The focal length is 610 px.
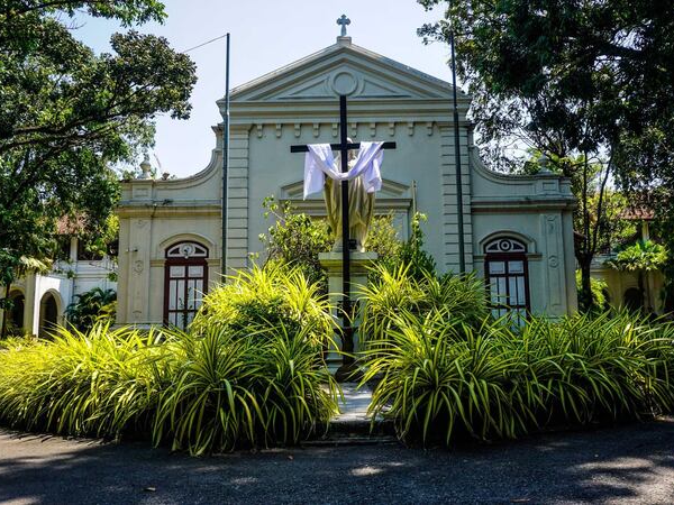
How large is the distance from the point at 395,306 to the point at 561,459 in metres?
3.81

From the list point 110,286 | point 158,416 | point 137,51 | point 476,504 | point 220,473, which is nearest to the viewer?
point 476,504

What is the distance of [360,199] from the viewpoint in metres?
8.60

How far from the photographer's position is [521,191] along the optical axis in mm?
17032

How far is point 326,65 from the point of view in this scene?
676 inches

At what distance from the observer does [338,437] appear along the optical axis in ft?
15.8

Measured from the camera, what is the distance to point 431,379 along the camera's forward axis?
4710 millimetres

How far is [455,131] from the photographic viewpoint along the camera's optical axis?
16210 mm

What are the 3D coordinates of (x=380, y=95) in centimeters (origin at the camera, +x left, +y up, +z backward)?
(-121, 438, -1709)

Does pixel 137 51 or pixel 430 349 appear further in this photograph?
pixel 137 51

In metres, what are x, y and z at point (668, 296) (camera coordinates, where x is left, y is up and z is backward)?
(-14.20, -1.90, -25.94)

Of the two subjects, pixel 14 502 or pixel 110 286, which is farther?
pixel 110 286

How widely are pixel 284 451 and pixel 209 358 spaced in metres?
0.99

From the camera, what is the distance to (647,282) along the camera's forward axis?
33716mm

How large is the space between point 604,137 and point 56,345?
1131 centimetres

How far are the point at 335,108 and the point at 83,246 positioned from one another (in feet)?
63.8

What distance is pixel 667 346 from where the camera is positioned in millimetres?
5867

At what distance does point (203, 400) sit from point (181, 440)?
0.33 m

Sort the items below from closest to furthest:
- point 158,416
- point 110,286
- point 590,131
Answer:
point 158,416, point 590,131, point 110,286

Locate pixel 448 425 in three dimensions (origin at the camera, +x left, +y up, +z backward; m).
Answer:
(-0.80, -1.25, -4.39)

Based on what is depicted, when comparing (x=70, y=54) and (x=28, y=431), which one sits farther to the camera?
(x=70, y=54)

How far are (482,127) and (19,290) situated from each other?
2468 centimetres

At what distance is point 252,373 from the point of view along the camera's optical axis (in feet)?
16.0
